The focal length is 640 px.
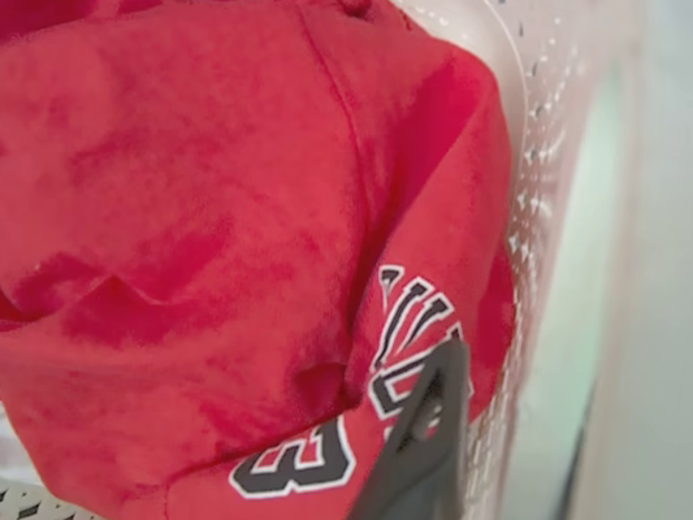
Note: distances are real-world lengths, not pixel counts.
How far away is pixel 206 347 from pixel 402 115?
0.246 ft

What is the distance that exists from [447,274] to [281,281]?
0.134 feet

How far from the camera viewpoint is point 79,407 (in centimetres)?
17.9

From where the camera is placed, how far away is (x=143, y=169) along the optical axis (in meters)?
0.166

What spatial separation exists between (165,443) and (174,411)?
0.010m

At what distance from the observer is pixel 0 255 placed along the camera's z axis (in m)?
0.178

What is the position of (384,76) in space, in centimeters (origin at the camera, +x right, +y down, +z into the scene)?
(1.0, -4.6, 16.7)

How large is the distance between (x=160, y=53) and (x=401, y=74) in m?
0.056

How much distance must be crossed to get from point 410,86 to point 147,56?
61 millimetres

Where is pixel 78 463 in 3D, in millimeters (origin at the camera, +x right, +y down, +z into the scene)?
(-70, 54, 184)

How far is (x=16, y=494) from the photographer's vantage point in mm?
209

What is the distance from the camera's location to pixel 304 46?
0.165m

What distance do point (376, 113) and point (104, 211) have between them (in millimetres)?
67

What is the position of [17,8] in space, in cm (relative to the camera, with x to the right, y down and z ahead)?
(-8.1, -6.3, 18.8)

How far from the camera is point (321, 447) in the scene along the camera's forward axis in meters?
0.152

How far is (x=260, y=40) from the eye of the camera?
167 millimetres

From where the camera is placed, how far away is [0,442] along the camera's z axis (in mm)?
212

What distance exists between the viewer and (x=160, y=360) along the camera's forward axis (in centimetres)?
16.5
